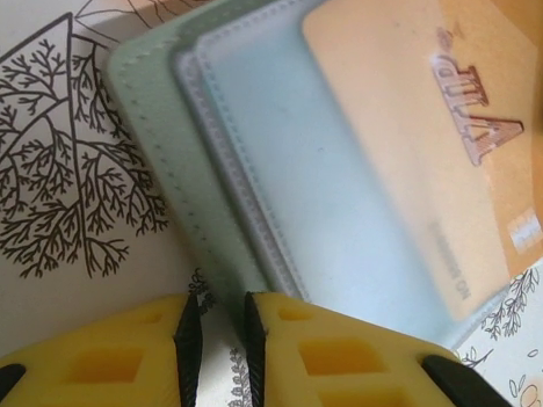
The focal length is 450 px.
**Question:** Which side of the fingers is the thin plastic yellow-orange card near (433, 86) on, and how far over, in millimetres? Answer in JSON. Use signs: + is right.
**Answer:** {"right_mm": 46}

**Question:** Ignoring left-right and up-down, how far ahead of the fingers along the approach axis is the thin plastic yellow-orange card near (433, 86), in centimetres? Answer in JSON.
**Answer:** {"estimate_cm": 2.6}

